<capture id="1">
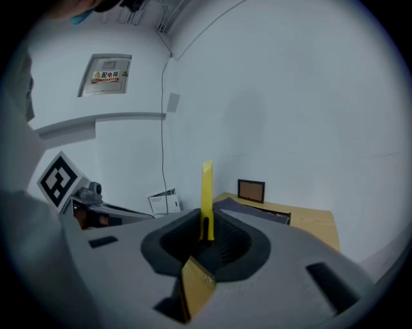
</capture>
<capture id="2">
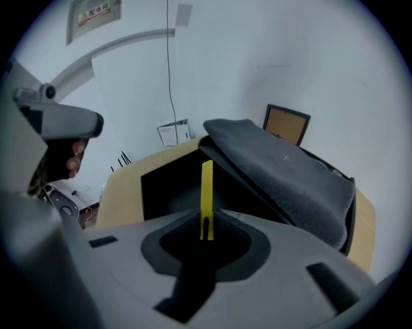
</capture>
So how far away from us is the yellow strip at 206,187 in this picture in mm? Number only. 111
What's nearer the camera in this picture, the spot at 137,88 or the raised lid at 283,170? raised lid at 283,170
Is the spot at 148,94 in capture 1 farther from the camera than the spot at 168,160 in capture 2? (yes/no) Yes.
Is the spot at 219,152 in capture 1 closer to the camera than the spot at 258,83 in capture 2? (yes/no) No.
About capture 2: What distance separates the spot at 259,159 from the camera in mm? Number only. 109
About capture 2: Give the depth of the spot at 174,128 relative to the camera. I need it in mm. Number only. 786
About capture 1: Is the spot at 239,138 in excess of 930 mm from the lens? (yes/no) No.
